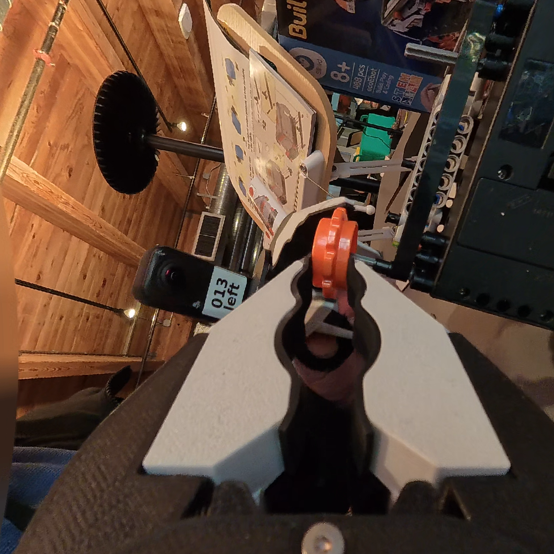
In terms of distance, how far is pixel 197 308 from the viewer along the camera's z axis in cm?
28.2

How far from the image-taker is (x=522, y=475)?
5.5 centimetres

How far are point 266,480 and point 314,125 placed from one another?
0.37 metres

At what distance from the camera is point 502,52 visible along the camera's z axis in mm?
119

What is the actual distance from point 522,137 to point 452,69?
35 mm

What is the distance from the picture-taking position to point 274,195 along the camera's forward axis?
0.55 m

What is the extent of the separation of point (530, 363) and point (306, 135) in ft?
1.02

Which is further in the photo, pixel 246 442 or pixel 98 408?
pixel 98 408

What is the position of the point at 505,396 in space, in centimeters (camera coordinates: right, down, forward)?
(4.9, 2.6, 6.9)

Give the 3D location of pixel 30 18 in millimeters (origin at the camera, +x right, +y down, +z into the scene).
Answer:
(-1659, -1777, 2913)

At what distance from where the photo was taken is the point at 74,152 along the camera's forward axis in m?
3.56

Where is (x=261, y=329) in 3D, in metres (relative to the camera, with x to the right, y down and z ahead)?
(-0.003, 0.014, 0.095)

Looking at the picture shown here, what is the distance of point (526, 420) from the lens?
2.49 inches

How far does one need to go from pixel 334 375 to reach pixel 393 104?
1.115ft

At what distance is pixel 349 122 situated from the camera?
395.9 cm

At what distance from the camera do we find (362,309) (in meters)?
0.10

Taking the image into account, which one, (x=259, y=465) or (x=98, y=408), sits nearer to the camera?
(x=259, y=465)

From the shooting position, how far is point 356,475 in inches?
12.75

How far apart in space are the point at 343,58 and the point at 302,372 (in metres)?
0.33
